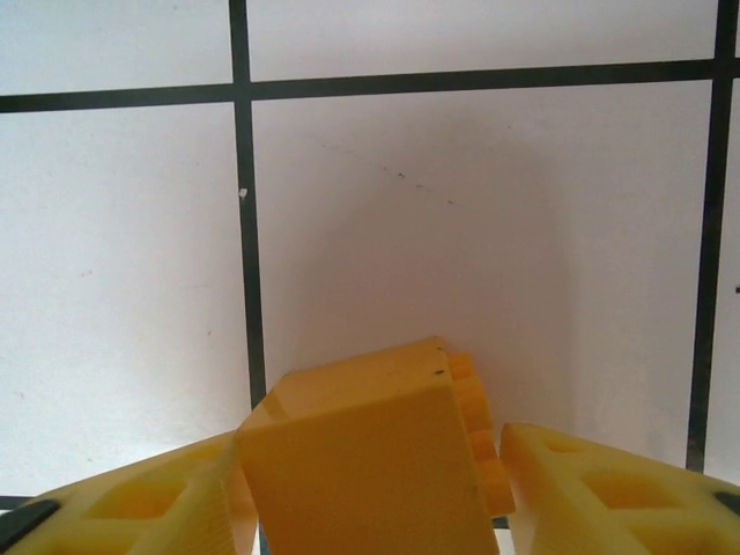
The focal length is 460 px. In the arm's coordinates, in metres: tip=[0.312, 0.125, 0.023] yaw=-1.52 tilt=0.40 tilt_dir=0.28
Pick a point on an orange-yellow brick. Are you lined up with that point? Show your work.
Orange-yellow brick: pixel (359, 463)
Going straight down, the gripper lands at: (379, 450)
Error right in the image ≈ -0.003 m
Error up in the image ≈ 0.006 m (measured in the arm's xy plane; from this camera angle, the point appears below the landing spot)
Image right, in the arm's axes = (cos(yaw), sin(yaw)) = (cos(-1.52), sin(-1.52)) = (0.051, -0.999)
Image up, in the arm's axes = (-sin(yaw), cos(yaw)) = (0.999, 0.051)
Move = error right × image right + error up × image up = -0.003 × (0.051, -0.999) + 0.006 × (0.999, 0.051) = (0.006, 0.003) m
Target = tip + move = (0.312, 0.125) + (0.006, 0.003) = (0.318, 0.128) m
Length of the move = √(0.006² + 0.003²) = 0.007 m
Lined up (within 0.02 m)? 0.007 < 0.02, so yes
